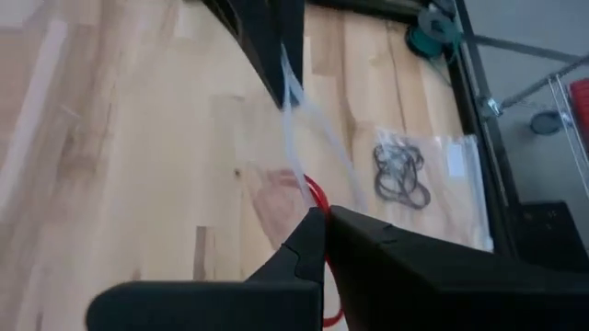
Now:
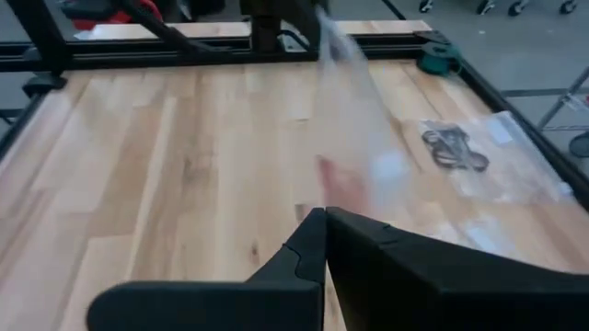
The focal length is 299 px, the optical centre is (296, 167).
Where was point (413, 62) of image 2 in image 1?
[403, 29]
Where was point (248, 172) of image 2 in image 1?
[148, 170]
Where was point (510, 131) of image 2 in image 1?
[467, 162]
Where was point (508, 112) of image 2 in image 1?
[474, 136]
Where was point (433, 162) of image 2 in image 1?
[374, 188]
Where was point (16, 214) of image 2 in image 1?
out of view
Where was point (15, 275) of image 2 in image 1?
out of view
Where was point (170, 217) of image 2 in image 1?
[33, 224]
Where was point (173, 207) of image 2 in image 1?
[38, 210]
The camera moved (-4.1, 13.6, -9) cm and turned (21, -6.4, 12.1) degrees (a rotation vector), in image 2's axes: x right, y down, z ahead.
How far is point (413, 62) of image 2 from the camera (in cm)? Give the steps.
Same point in image 1: (403, 29)
Lens distortion: small
With the camera's turn undone = (403, 29) rotated by (-21, 6.4, -12.1) degrees = (410, 123)
Disparity in y = 123 − 62 = 61 px
Pixels from centre = 123 − 167 = -44 px
Depth = (focal length × move down − pixels from centre × move ahead) / disparity = (299 × 13.6 − (-44) × (-9)) / 61 = (4066.4 − 396) / 61 = 3670.4 / 61 = 60.2 cm
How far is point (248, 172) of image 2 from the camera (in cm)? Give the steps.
Same point in image 1: (148, 170)
Lens distortion: small
With the camera's turn undone = (148, 170) rotated by (-21, 6.4, -12.1) degrees = (192, 312)
Disparity in y = 312 − 172 = 140 px
Pixels from centre = 312 − 167 = 145 px
Depth = (focal length × move down − pixels from centre × move ahead) / disparity = (299 × 13.6 − 145 × (-9)) / 140 = (4066.4 − (-1305)) / 140 = 5371.4 / 140 = 38.4 cm
